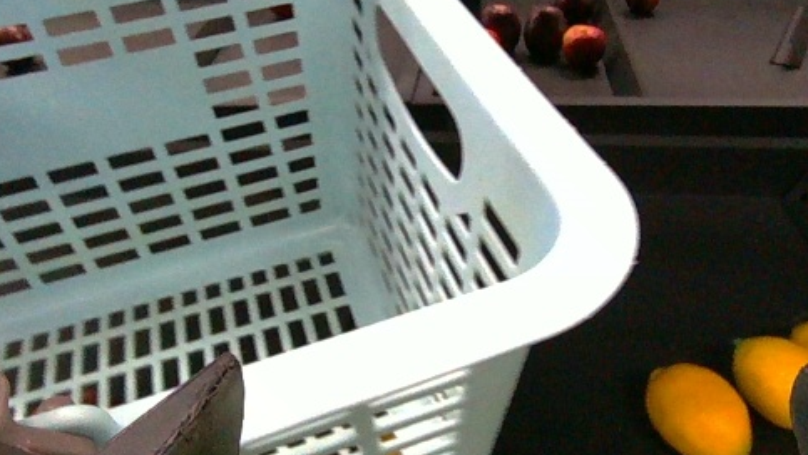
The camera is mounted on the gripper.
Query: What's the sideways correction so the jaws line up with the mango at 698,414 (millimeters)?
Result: Looks like 158 millimeters right.
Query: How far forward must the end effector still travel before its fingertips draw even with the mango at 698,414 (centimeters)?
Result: About 27 centimeters, forward only.
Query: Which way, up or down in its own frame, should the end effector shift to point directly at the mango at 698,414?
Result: Move the gripper down.
